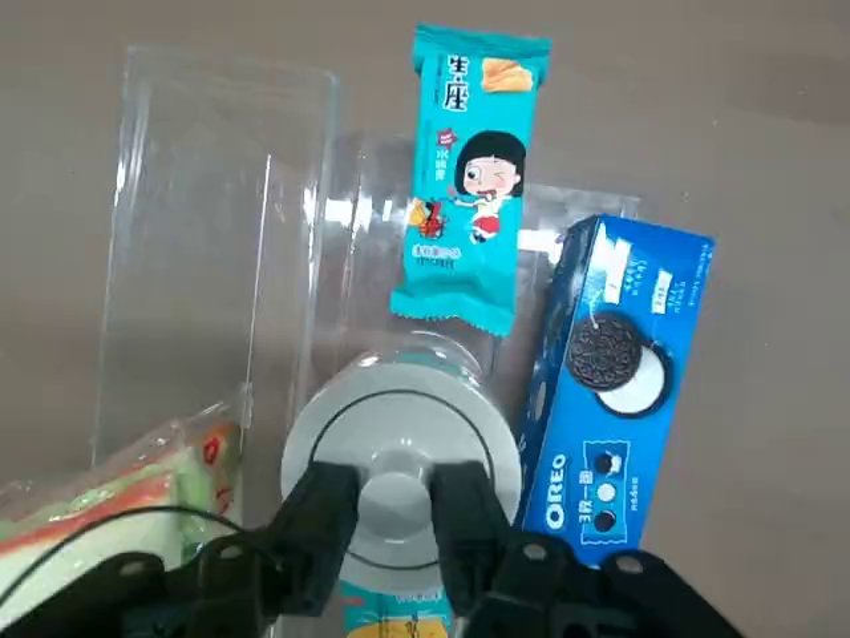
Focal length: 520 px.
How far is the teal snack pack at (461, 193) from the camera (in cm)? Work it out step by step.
True span ~ 11.8 cm
Endpoints: (445, 317), (483, 34)
Span in the image = sqrt((483 - 445)**2 + (317 - 34)**2) = 286 px
Distance = focal length * true span / span in the image = 520 * 11.8 / 286 = 21.5 cm
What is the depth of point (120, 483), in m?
0.157
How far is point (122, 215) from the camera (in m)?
0.328
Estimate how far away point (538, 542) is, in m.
0.102
